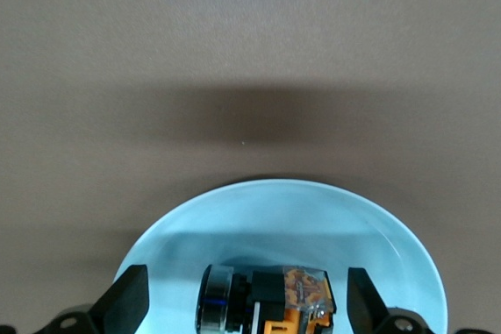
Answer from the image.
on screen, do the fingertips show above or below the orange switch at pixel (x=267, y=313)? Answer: In the picture, the fingertips are above the orange switch at pixel (x=267, y=313).
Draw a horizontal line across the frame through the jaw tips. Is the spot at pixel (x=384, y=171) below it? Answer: No.
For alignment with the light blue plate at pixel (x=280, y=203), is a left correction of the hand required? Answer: no
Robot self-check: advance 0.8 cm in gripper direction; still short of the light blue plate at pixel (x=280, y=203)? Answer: yes
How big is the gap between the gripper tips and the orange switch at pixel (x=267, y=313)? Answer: About 1.9 cm from the orange switch at pixel (x=267, y=313).
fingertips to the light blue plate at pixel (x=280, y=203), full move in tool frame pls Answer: The TCP reaches the light blue plate at pixel (x=280, y=203) after a tool-frame translation of 1.5 cm to the right, 3.1 cm up and 1.9 cm forward.
